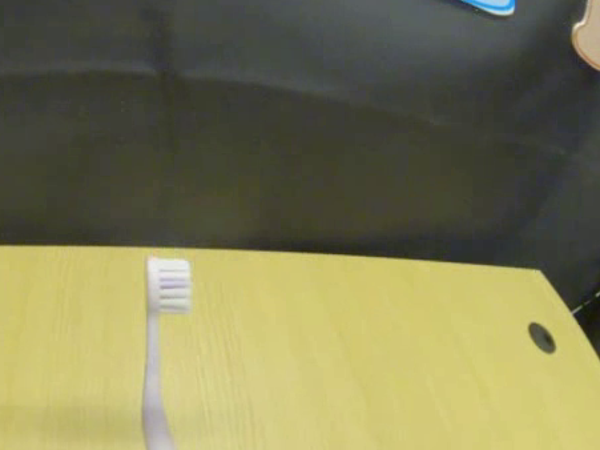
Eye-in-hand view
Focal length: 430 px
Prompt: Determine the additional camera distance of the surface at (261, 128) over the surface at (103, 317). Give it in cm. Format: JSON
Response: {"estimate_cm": 12.8}

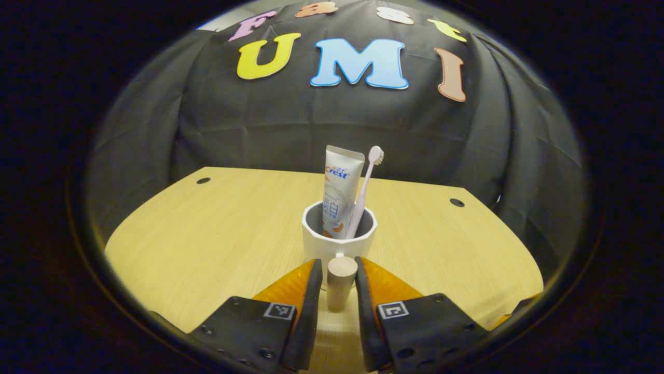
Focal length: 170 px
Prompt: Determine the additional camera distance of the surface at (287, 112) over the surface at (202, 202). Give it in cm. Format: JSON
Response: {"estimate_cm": 27.3}

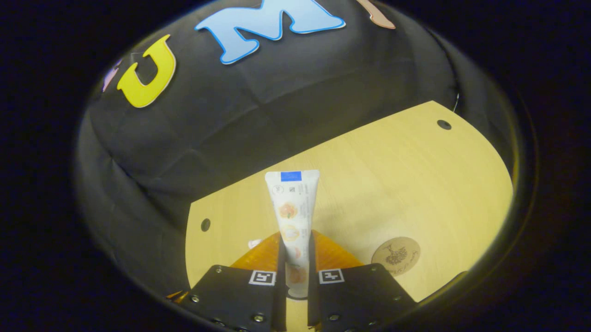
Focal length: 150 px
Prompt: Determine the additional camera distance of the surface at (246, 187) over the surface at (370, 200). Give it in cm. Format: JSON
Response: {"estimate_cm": 17.5}

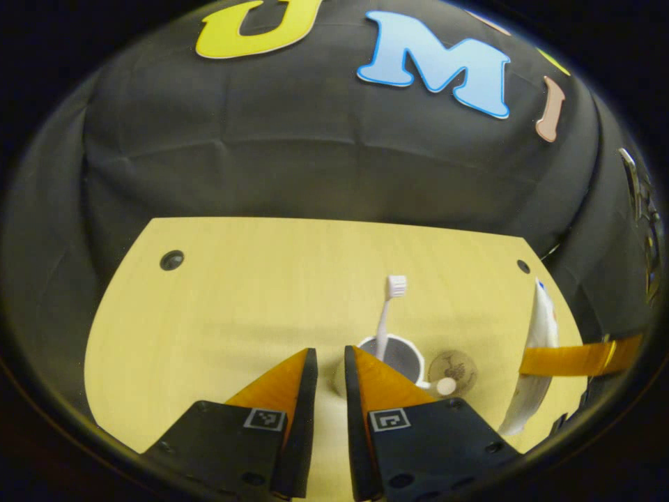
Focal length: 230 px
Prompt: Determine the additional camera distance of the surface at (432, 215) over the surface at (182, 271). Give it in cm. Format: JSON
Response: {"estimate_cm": 26.9}

